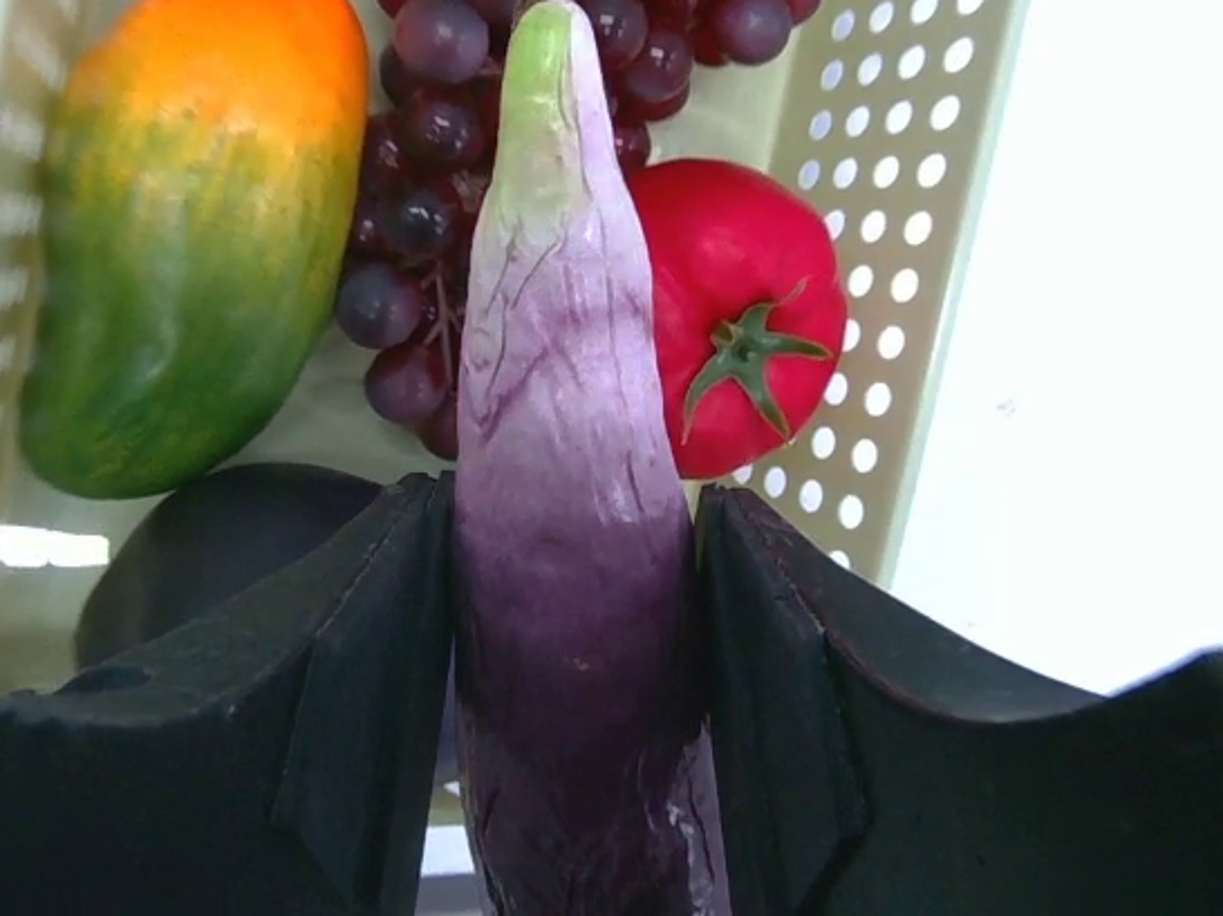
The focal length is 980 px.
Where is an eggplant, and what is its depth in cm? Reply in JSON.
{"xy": [583, 749], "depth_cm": 11.7}
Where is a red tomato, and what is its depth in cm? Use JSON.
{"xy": [749, 294], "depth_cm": 22.9}
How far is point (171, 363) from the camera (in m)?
0.194
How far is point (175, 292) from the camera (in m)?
0.191
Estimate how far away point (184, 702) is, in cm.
6.1
